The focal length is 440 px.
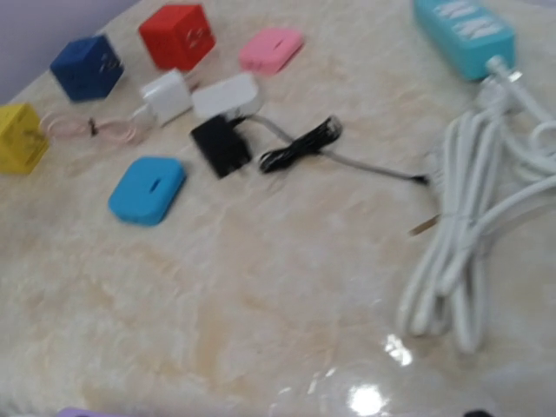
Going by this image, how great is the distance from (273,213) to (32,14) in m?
0.570

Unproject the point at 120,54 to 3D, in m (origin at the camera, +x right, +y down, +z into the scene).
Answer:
(-0.218, -0.220, 0.592)

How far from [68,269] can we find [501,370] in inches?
13.36

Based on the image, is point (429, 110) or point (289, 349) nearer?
point (289, 349)

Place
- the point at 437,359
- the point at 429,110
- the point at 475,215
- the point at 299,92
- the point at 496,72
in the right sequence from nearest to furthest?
1. the point at 437,359
2. the point at 475,215
3. the point at 496,72
4. the point at 429,110
5. the point at 299,92

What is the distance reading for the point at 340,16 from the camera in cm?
50.2

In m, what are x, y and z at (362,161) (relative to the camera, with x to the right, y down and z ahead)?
(0.072, -0.039, 0.353)

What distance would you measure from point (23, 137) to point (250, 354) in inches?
14.35

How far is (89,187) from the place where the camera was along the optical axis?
42.4cm

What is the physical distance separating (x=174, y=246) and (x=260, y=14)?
14.04 inches

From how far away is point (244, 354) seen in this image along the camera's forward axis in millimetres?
277

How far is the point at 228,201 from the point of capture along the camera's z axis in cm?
36.3

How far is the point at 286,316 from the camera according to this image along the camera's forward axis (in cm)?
28.7

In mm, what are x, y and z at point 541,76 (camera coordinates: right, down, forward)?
(246, -121, 360)

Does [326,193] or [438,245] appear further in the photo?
[326,193]

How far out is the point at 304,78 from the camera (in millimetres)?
440

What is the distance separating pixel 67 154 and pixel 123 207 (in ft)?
0.520

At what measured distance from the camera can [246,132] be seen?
1.346 ft

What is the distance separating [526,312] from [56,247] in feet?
1.255

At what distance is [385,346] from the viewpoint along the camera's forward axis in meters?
0.258

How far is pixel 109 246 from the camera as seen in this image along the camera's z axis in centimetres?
36.6

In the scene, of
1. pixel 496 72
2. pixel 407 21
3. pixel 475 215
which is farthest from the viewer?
pixel 407 21

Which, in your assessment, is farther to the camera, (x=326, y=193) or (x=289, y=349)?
(x=326, y=193)
